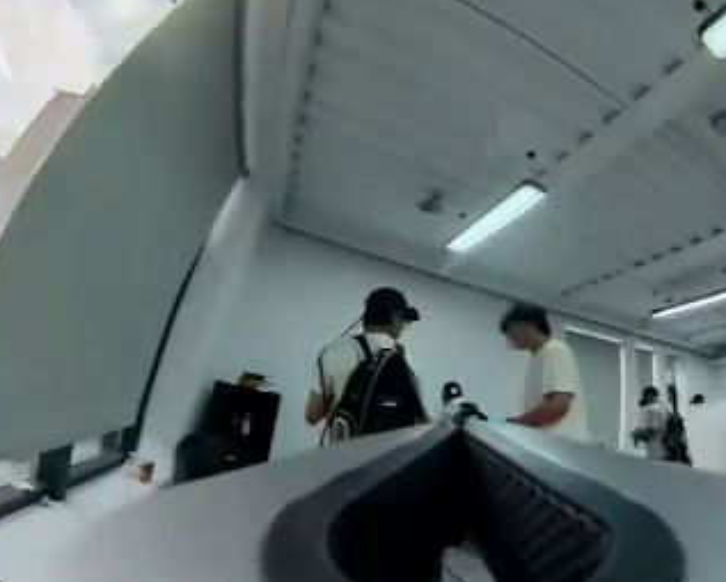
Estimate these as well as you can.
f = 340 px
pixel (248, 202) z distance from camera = 282 centimeters.
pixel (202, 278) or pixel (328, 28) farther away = Pixel (202, 278).
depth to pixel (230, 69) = 165 centimeters.
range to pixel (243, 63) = 169 centimeters.
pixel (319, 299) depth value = 377 centimeters.
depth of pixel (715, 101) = 118 centimeters.
